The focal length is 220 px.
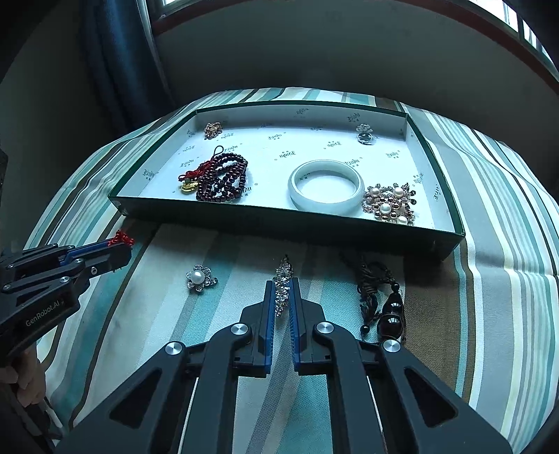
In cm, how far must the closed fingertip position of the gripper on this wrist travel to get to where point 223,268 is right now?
5.3

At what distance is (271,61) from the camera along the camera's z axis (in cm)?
57.4

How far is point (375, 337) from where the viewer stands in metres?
0.113

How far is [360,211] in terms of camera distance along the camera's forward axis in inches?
6.77

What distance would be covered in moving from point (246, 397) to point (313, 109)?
323 millimetres

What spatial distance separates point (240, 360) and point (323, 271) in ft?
0.306

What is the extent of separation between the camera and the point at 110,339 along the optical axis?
121 mm

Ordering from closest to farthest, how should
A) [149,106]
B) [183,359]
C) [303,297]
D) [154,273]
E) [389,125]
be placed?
[183,359] < [303,297] < [154,273] < [389,125] < [149,106]

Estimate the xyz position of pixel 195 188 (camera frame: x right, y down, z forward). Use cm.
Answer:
(-9.1, -4.8, 21.1)

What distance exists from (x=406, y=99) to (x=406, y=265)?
0.710 m

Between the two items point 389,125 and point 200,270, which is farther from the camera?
point 389,125

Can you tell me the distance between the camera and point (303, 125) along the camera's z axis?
0.276m

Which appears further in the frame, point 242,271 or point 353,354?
point 242,271

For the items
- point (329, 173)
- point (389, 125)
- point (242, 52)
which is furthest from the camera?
point (242, 52)

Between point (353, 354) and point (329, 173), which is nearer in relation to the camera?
point (353, 354)

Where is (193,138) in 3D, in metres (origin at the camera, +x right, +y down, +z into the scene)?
(-0.139, -0.152, 0.296)

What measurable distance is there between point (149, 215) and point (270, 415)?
20.3cm

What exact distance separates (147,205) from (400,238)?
21.0cm

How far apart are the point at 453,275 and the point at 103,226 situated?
0.374 m

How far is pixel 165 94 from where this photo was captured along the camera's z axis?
69.5 cm

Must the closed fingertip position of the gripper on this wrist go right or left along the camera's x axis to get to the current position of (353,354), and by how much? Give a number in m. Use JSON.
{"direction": "right", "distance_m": 0.024}

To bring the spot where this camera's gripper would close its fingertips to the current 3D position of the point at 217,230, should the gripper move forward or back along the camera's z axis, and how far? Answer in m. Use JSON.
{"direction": "forward", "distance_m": 0.047}

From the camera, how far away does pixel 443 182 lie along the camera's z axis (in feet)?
0.466

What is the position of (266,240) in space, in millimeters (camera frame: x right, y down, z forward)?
(-11, 5, 167)

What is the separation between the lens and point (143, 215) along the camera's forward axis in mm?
191

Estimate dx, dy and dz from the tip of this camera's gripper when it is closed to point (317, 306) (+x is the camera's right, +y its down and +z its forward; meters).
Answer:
(0.016, -0.003, -0.035)

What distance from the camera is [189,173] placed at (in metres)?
0.212
